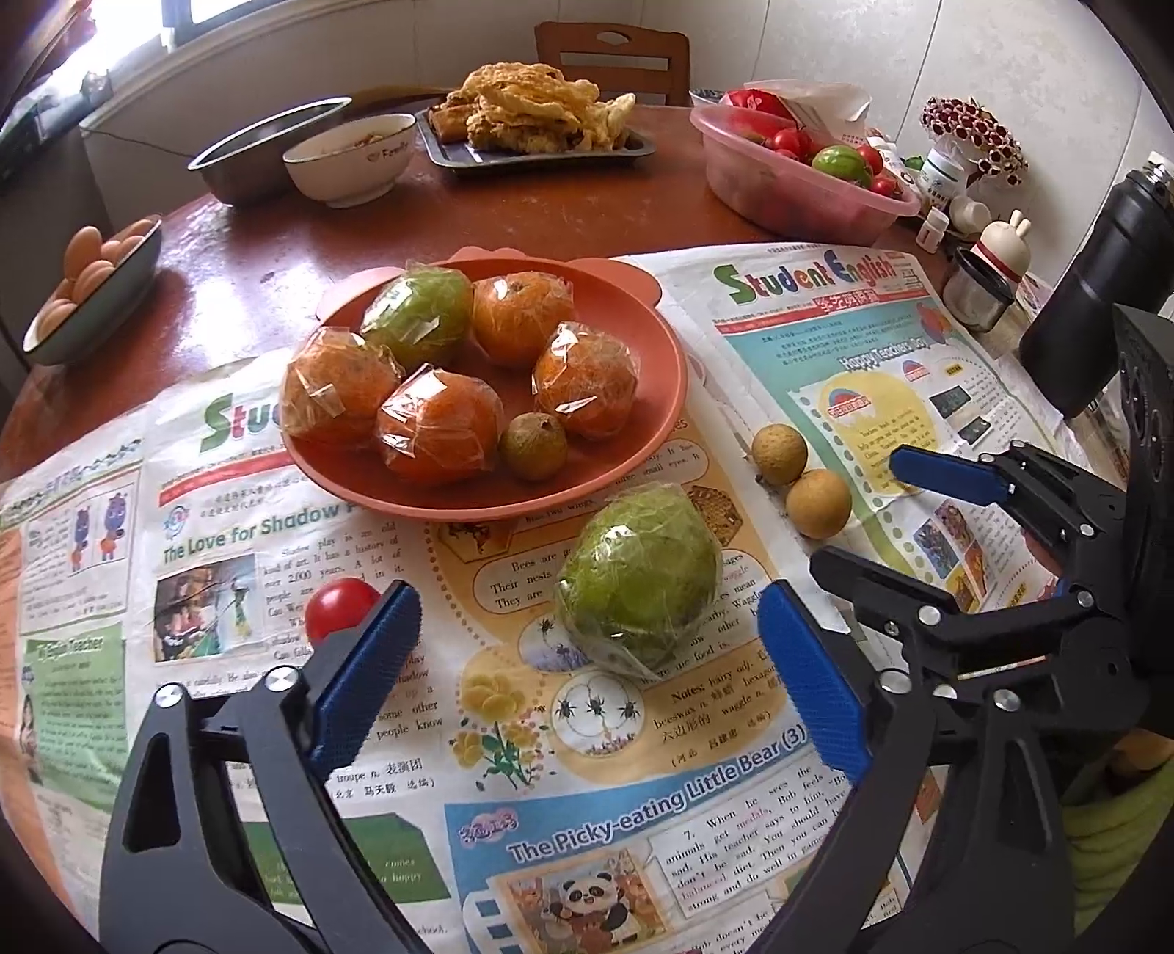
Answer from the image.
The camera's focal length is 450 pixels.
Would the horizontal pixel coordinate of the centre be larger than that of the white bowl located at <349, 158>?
yes
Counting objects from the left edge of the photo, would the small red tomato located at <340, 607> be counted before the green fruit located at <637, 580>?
yes
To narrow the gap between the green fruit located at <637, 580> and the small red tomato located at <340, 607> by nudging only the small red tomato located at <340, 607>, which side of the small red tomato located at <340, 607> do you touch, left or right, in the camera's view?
left
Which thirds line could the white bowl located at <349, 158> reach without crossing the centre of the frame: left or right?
left
